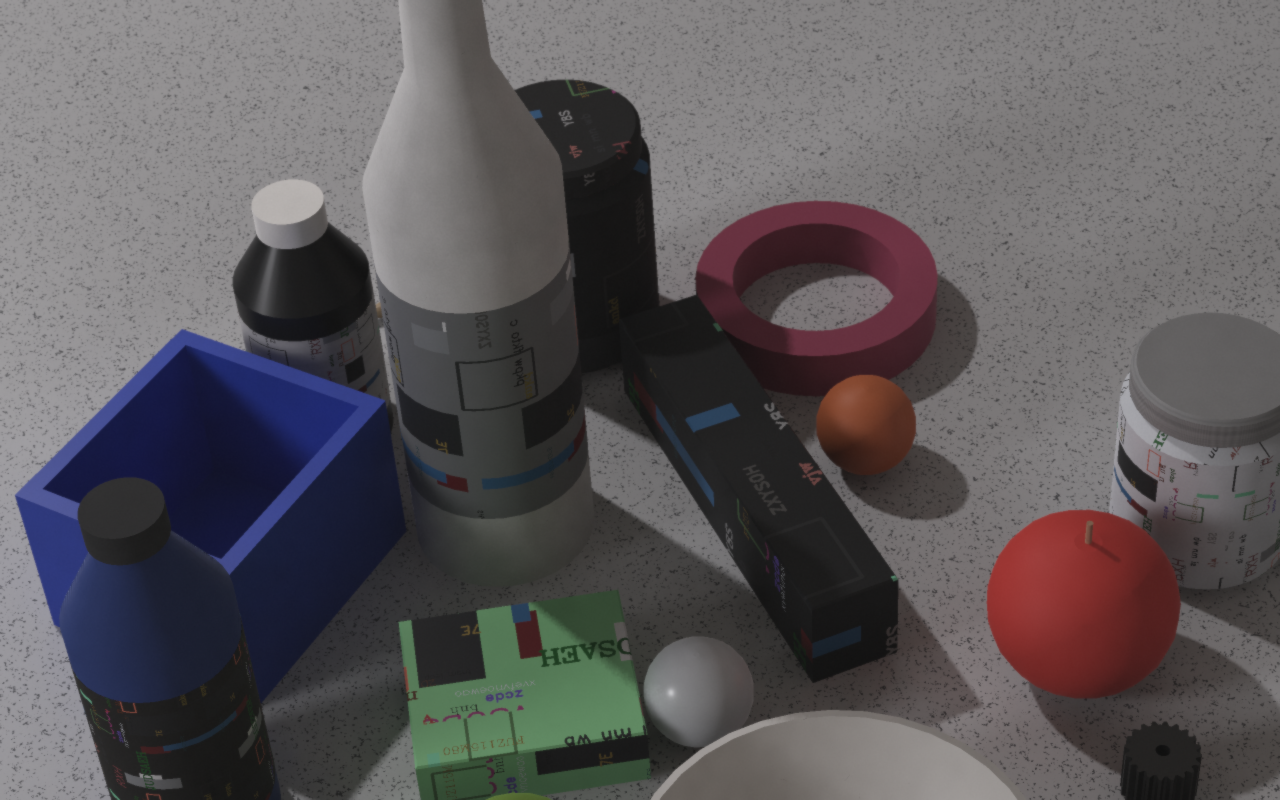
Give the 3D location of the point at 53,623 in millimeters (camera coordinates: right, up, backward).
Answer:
(-243, -93, -1087)

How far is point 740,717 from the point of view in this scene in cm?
100.2

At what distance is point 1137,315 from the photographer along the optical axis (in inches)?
47.01

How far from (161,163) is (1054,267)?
0.449 m

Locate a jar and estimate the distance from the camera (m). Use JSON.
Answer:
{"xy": [1203, 447], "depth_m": 1.014}

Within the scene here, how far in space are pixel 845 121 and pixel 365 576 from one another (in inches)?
14.77

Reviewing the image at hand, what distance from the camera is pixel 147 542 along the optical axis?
89.7 centimetres

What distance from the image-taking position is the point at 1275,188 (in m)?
1.256

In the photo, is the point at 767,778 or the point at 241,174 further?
the point at 241,174

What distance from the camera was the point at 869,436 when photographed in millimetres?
1098

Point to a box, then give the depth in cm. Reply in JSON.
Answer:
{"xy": [524, 699], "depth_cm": 100.7}

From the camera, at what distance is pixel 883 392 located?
1104 mm

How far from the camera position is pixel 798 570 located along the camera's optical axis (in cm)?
102.7

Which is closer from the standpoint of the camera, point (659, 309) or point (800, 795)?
point (800, 795)

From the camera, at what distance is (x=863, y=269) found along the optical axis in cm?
122.6

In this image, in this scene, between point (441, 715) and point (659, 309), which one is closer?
point (441, 715)

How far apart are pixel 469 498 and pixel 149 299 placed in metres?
0.261

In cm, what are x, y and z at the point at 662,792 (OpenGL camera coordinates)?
(0.8, -14.2, -95.1)

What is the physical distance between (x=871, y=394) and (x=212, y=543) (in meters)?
0.287
